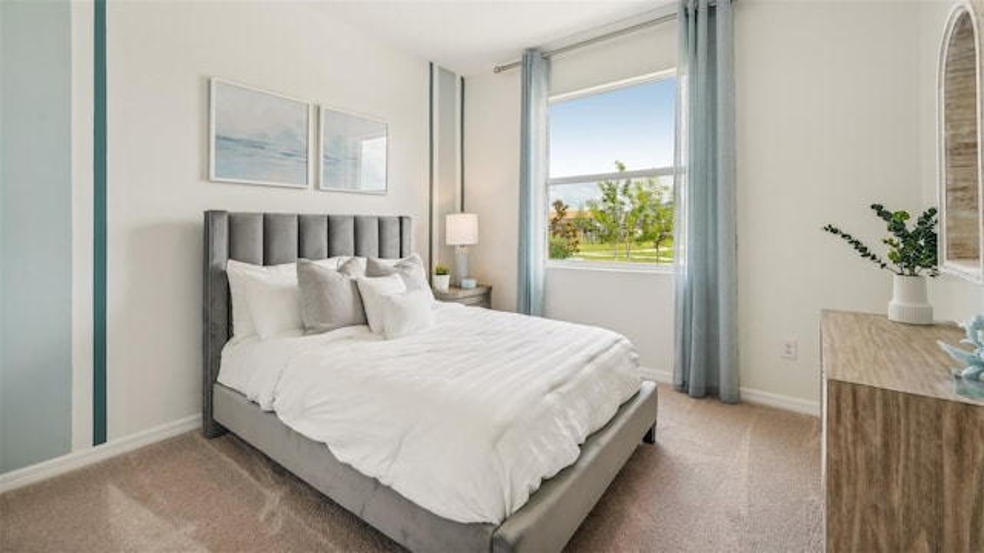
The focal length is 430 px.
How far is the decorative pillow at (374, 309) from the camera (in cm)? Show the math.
Opposite edges: (381, 276), (381, 336)
True size: about 32.9 cm
Size in the image = 336 - 276 = 60 px
Distance = focal length * true size / size in the image = 430 * 32.9 / 60 = 235.8 cm
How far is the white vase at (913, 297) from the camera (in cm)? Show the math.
Opposite edges: (910, 275), (910, 324)
True size: about 19.7 cm
Size in the image = 324 - 275 = 49 px
Distance = focal length * true size / size in the image = 430 * 19.7 / 49 = 172.9 cm
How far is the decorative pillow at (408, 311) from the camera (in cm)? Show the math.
Opposite edges: (382, 314), (434, 314)
True size: about 28.0 cm
Size in the image = 434 - 382 = 52 px
Distance = focal length * true size / size in the image = 430 * 28.0 / 52 = 231.5 cm
